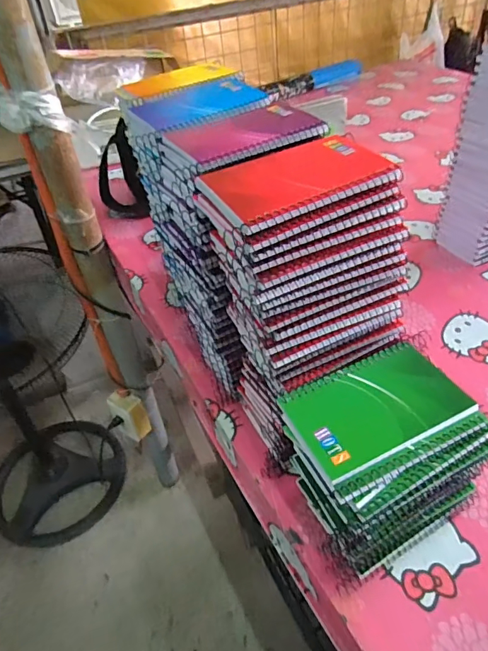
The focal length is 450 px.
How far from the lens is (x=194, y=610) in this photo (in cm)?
110.3

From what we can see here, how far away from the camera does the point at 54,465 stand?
4.484ft

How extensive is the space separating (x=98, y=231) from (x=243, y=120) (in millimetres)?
450

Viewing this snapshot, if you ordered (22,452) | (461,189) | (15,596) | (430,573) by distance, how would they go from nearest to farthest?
(430,573), (461,189), (15,596), (22,452)

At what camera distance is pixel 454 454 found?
0.34 meters

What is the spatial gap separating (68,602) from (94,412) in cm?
63.1

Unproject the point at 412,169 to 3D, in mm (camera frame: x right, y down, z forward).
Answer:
(356, -330, 954)

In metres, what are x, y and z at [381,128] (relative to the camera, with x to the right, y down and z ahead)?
(0.345, -0.496, 1.135)

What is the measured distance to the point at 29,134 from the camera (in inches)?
26.46

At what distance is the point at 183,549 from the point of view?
1.23 meters

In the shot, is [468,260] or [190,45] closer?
[468,260]

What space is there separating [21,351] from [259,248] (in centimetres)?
85.8

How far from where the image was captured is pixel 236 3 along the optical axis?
1.28 meters

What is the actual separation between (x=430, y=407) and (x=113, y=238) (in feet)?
2.15

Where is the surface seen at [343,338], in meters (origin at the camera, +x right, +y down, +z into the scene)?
(0.086, 0.011, 0.391)

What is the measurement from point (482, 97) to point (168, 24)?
955 millimetres

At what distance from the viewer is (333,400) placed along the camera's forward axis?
358 mm

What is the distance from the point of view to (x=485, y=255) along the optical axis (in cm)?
67.4

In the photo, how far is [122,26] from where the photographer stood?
1.16m

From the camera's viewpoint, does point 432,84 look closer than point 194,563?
No

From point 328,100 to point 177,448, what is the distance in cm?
103.4

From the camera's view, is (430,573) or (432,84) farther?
(432,84)

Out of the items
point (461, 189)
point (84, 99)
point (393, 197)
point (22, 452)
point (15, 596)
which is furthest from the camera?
point (22, 452)
